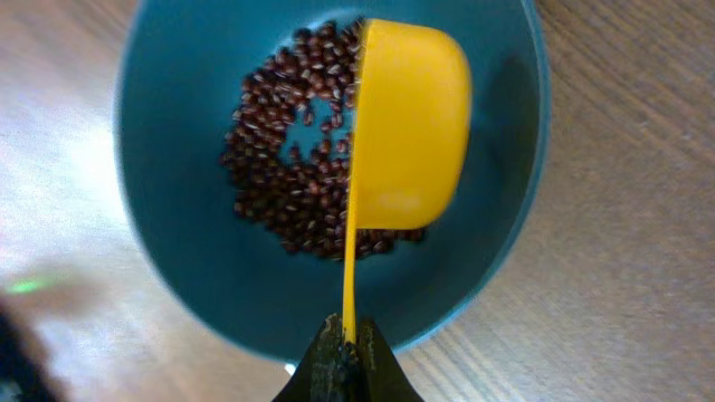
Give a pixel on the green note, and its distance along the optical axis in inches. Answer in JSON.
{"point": null, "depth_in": null}
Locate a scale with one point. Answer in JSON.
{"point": null}
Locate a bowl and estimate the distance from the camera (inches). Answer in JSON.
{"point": [169, 134], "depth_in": 6.8}
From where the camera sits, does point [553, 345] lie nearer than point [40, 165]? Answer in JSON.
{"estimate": true}
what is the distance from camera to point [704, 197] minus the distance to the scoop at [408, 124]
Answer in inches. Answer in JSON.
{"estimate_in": 2.0}
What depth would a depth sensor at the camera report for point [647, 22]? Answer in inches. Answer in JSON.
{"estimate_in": 6.7}
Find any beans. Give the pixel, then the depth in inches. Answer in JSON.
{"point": [293, 184], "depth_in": 7.5}
